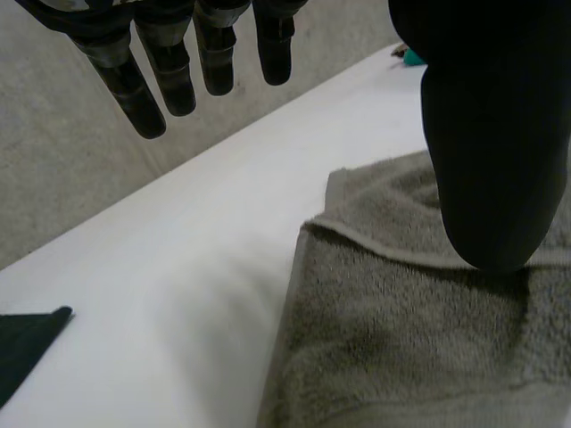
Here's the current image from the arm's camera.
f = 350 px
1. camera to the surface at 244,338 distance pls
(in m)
Approximately 0.218 m
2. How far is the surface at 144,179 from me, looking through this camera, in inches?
Approximately 23.6 in
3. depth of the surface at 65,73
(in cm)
Approximately 50.1 cm
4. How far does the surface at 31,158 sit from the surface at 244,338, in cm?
Approximately 47.0 cm
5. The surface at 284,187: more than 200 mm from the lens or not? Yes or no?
Yes
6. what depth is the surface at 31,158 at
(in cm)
Approximately 50.0 cm
